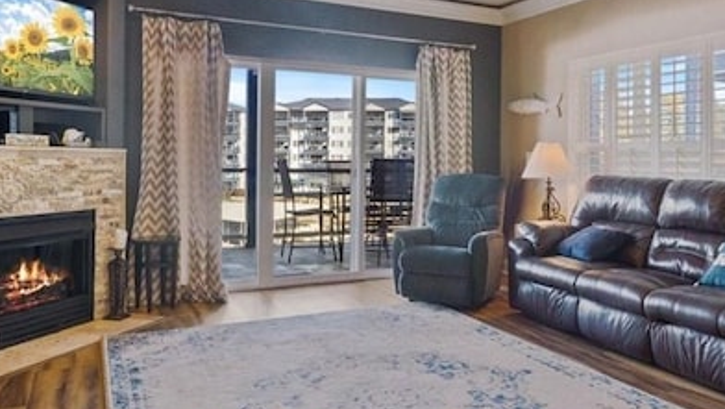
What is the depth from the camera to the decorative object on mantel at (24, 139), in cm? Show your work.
Opposite edges: (4, 139), (50, 141)
Actual size across the line of sight ≈ 29.9 cm
Apparent size = √((50 - 4)² + (141 - 139)²) = 46 px
Focal length ≈ 610 px
Depth = focal length · actual size / apparent size = 610 · 29.9 / 46 = 396.5 cm
